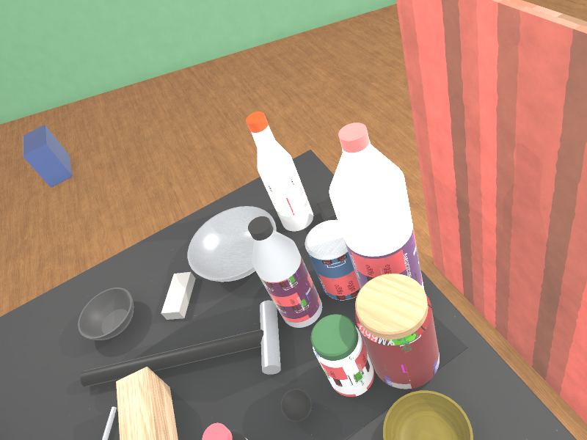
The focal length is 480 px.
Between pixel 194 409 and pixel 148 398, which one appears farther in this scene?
pixel 194 409

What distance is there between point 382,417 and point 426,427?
2.16 inches

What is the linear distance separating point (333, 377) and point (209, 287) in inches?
12.70

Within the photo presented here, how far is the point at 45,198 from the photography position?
242.5cm

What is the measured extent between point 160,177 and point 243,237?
1.482m

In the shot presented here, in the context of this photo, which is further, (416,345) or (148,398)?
(148,398)

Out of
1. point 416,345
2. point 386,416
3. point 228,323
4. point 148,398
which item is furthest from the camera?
point 228,323

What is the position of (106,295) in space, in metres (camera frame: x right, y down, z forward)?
(-0.333, 0.135, 0.859)

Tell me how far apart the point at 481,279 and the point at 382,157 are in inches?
32.00

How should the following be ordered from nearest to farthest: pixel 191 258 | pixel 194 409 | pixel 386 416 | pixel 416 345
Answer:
pixel 416 345 → pixel 386 416 → pixel 194 409 → pixel 191 258

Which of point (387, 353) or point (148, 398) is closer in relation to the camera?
point (387, 353)

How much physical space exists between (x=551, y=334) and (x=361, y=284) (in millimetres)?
603

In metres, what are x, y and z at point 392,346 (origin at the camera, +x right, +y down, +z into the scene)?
(0.110, 0.141, 0.536)

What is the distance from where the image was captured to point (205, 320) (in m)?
0.790

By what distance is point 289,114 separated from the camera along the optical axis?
7.516 ft

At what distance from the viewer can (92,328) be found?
83.3cm

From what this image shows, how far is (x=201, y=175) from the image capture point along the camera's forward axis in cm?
216.5

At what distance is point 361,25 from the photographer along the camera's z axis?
105.90 inches

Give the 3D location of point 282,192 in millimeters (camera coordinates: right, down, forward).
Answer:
(-18, -46, 801)

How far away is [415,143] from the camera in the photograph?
1.892 metres

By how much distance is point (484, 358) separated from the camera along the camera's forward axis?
0.618 metres

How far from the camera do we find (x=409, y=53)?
971 millimetres

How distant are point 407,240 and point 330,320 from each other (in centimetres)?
13.4
